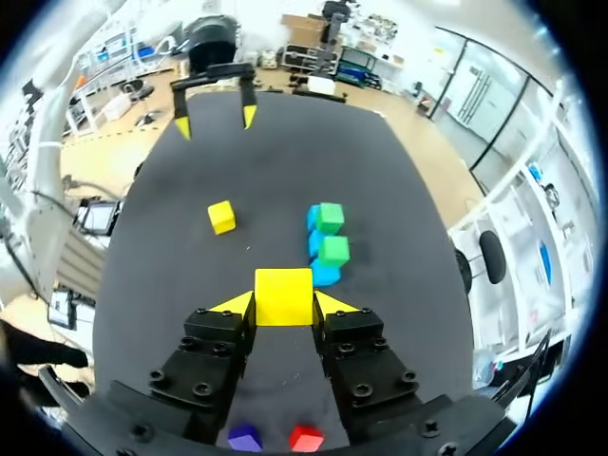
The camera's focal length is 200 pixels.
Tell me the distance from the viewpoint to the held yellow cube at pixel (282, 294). It's 0.106 meters away.
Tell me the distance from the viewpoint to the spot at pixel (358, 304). It's 0.255 meters away.
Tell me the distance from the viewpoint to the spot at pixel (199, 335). It's 0.064 meters away.
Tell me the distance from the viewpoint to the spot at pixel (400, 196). It's 0.389 meters away.
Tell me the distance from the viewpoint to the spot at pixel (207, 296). It's 0.229 meters away.
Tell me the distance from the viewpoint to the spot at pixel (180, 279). It's 0.234 meters away.
